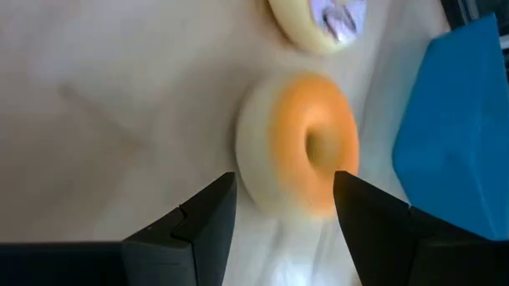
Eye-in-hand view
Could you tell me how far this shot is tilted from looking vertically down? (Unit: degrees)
About 41°.
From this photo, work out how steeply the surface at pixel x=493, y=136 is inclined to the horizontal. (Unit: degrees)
About 89°.
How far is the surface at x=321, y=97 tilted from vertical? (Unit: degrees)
About 88°.
